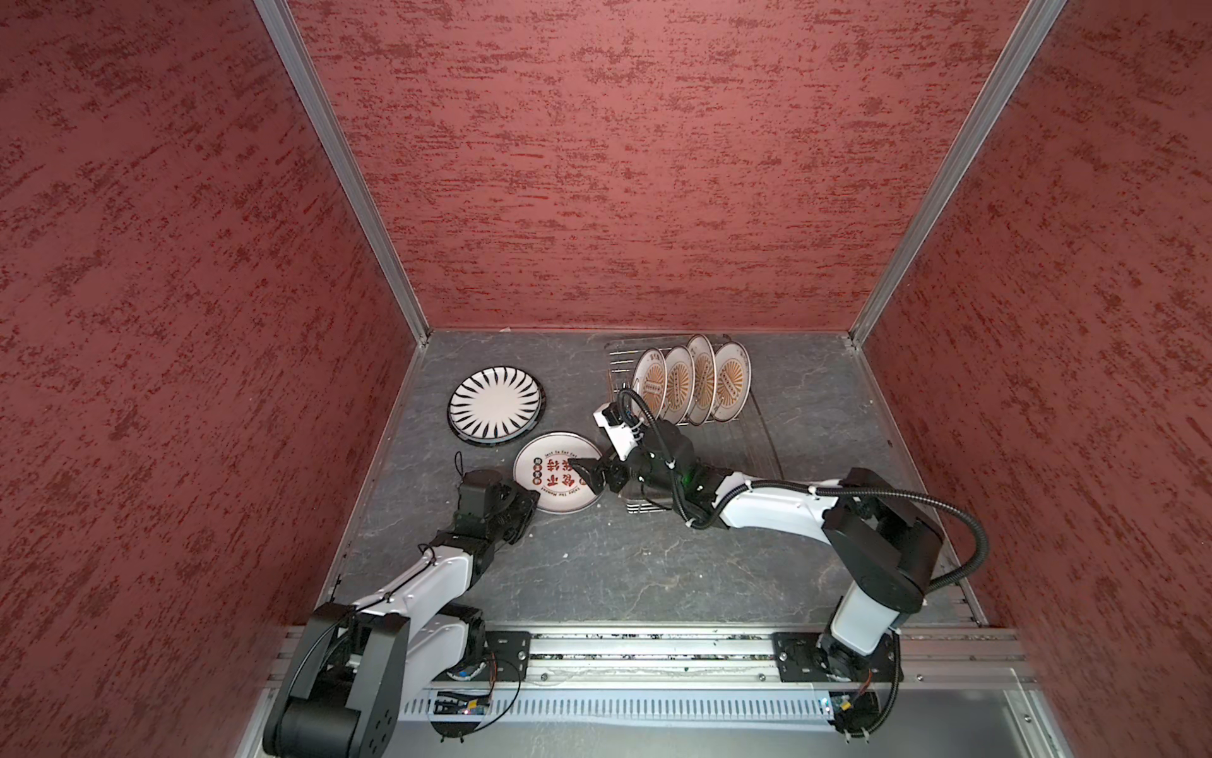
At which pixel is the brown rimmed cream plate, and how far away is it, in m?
(484, 413), 1.042 m
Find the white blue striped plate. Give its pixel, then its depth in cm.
(495, 404), 106.4 cm
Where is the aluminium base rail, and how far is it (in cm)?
(495, 690), 71.6 cm
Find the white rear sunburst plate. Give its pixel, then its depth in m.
(734, 370), 1.008 m
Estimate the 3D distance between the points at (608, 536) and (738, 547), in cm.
25.1
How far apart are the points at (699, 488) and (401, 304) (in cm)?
92.2
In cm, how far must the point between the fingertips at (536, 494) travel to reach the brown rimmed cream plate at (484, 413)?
24.6
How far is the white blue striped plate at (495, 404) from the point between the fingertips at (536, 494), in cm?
26.0
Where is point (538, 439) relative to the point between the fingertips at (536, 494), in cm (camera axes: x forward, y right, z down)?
8.4, -1.0, -9.8
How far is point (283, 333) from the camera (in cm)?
76.1
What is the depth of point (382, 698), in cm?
41.8
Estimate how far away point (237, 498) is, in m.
0.668
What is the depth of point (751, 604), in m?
0.812
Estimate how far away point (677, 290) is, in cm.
117.1
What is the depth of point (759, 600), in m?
0.818
